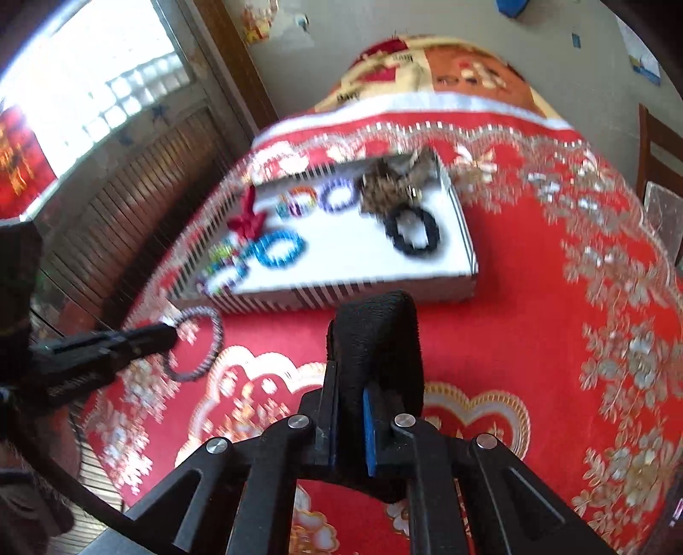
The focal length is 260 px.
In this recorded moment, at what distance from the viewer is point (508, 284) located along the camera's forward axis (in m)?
0.20

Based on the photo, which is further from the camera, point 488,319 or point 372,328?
point 488,319

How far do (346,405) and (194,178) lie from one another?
739 millimetres

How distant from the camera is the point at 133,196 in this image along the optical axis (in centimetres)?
42.6

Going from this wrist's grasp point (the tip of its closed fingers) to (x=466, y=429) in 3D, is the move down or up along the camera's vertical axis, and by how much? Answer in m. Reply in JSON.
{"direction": "down", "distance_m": 0.049}

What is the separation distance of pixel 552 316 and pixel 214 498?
246mm

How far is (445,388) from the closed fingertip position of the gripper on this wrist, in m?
0.09

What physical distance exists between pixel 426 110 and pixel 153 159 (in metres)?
0.62

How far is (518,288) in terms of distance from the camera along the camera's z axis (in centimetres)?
19.6

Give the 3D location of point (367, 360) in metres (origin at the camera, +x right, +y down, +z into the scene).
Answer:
(0.010, 0.024, 0.110)

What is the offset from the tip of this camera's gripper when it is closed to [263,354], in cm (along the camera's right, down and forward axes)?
(-7.5, 1.1, 10.4)

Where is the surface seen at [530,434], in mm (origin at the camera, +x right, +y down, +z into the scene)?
(130, 91, 132)

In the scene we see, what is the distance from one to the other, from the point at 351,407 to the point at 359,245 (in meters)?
0.20

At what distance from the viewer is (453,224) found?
253 millimetres

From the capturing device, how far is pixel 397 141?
0.37m

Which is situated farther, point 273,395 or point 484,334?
point 273,395

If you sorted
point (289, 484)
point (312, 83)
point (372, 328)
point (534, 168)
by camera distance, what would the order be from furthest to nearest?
1. point (312, 83)
2. point (534, 168)
3. point (372, 328)
4. point (289, 484)

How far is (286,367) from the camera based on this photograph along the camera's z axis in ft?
0.72

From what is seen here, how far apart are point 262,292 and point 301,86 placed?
827 mm

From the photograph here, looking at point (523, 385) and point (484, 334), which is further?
point (484, 334)

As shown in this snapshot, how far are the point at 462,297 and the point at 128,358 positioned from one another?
9.78 inches

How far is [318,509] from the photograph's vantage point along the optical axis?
5.65 inches

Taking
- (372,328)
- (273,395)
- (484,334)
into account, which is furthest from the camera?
(273,395)

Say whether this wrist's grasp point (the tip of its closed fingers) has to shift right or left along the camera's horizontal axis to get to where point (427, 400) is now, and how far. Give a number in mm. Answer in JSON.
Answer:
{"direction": "right", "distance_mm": 59}

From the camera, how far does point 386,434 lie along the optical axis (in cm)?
7.5

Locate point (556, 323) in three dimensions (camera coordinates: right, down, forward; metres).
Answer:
(0.178, 0.017, 0.167)

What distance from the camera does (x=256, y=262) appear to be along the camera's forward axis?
0.31 metres
